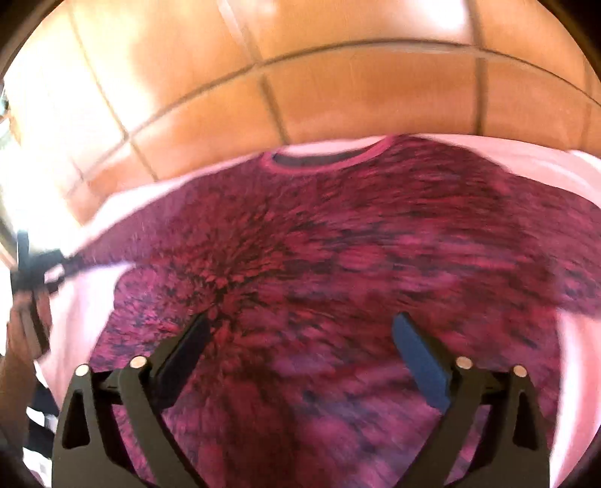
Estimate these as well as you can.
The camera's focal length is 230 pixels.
Operator: Depth-wise, which is further back, point (246, 209) or point (399, 228)?
Robot: Point (246, 209).
Operator: point (357, 148) vs point (118, 365), which is further away
Robot: Point (357, 148).
Operator: Say the depth of point (137, 127).
Robot: Approx. 40.2 centimetres.
Operator: How far is point (347, 51) from me, looking through this camera?
Robot: Approx. 26.8 centimetres.
Operator: Point (469, 118) — depth?
Robot: Approx. 29.1 centimetres.
Operator: Let me check the distance from point (357, 148) to point (399, 228).
Robot: Approx. 15.9 centimetres.
